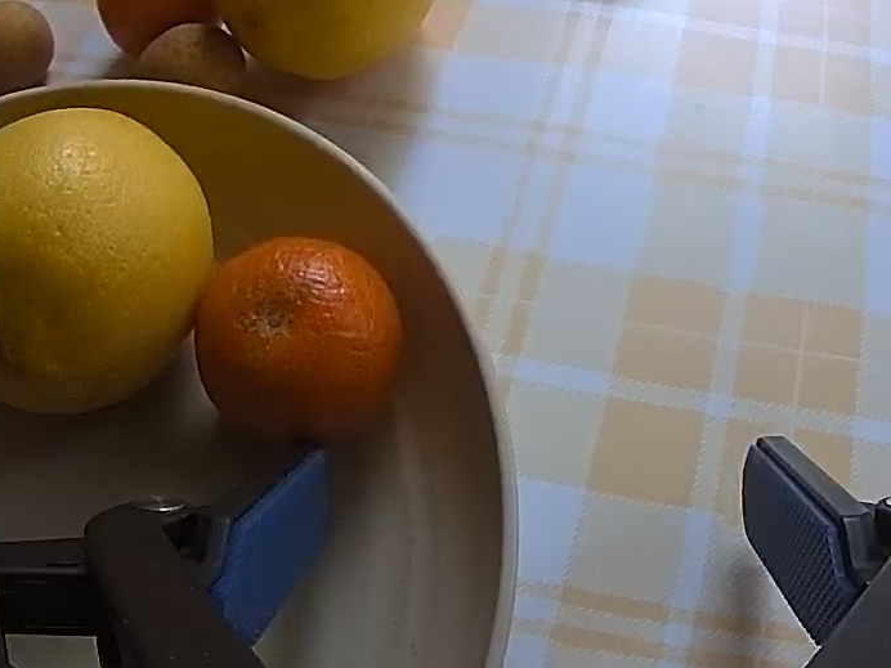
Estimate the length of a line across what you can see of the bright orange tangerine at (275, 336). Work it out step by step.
True size ≈ 3.7 cm
Opposite edges: (193, 330), (401, 346)
Size in pixels = √((401 - 193)² + (346 - 330)²) = 209 px
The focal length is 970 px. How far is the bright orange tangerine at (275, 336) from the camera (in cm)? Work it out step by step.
Distance from the camera = focal length × true size / size in pixels = 970 × 3.7 / 209 = 17.2 cm
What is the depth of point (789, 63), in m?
0.237
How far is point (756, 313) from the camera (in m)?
0.198
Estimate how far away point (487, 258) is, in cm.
20.8
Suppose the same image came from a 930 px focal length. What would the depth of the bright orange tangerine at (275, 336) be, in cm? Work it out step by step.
Distance from the camera = focal length × true size / size in pixels = 930 × 3.7 / 209 = 16.5 cm
